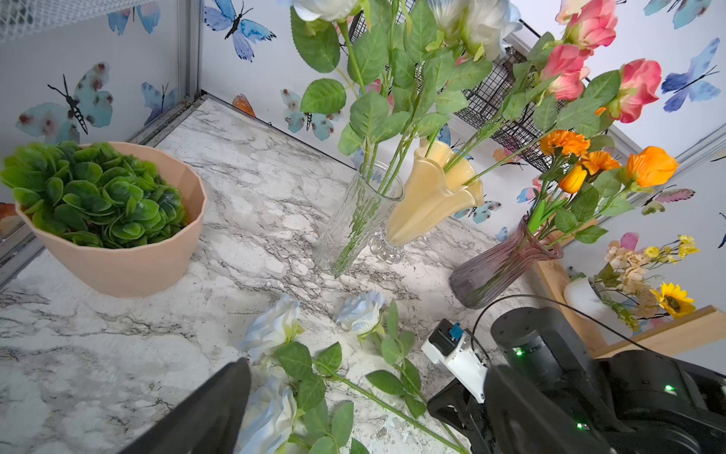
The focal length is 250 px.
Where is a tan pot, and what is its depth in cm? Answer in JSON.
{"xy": [134, 271], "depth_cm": 25.7}
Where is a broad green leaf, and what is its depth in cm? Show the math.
Position in the image: (323, 98)
Edges: (303, 94), (345, 98)
Apparent size = sqrt((345 - 303)^2 + (98 - 94)^2) = 42 px
Real size ≈ 4.4 cm
Distance = focal length * real size / apparent size = 250 * 4.4 / 42 = 26.2 cm
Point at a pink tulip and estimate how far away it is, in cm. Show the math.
Position in the image: (565, 62)
Edges: (547, 61), (580, 79)
Apparent size = sqrt((580 - 547)^2 + (79 - 61)^2) = 38 px
Real size ≈ 5.3 cm
Distance = focal length * real size / apparent size = 250 * 5.3 / 38 = 34.9 cm
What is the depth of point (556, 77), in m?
0.368
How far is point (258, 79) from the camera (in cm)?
58.0
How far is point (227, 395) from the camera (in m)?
0.085
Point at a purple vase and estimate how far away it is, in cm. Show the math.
Position in the image: (480, 279)
Edges: (459, 300), (538, 240)
Apparent size = sqrt((538 - 459)^2 + (300 - 240)^2) = 99 px
Real size ≈ 19.8 cm
Distance = focal length * real size / apparent size = 250 * 19.8 / 99 = 50.0 cm
